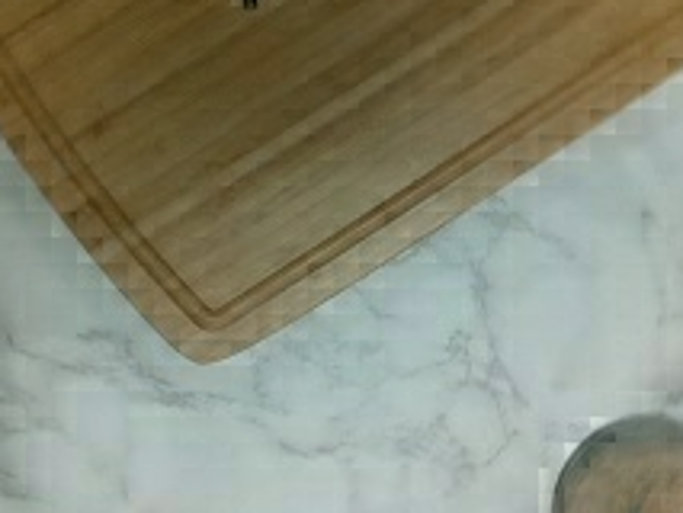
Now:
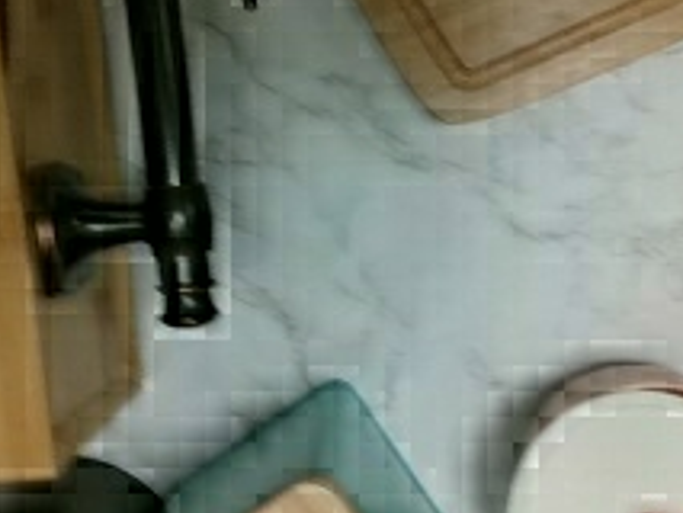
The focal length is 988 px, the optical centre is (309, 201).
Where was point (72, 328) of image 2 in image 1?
out of view
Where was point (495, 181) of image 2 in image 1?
[260, 406]
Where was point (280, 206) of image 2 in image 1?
[56, 467]
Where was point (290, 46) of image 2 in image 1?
[42, 308]
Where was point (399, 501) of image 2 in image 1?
out of view
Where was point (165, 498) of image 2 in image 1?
out of view
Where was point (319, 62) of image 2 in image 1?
[73, 319]
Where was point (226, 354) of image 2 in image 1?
out of view
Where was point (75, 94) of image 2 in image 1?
out of view
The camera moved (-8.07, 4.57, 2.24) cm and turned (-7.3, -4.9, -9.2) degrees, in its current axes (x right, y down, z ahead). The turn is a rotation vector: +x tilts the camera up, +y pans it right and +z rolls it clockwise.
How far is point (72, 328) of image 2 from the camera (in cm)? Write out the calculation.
Match in image 1: out of view, so can't triangulate
Estimated depth ≈ 39.6 cm
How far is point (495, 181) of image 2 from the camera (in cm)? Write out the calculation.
Match in image 1: (260, 406)
Lens distortion: small
Without the rotation = (260, 406) rotated by (7.3, 4.9, 9.2) degrees = (323, 274)
Shift in x = 323 - 495 = -172 px
Pixels from centre = 323 - 309 = 14 px
Depth = (focal length · move right - pixels from centre · move ahead) / shift = (988 · (-8.07) - 14 · 2.24) / (-172) = (-7973.16 - 31.36) / (-172) = -8004.52 / (-172) = 46.5 cm
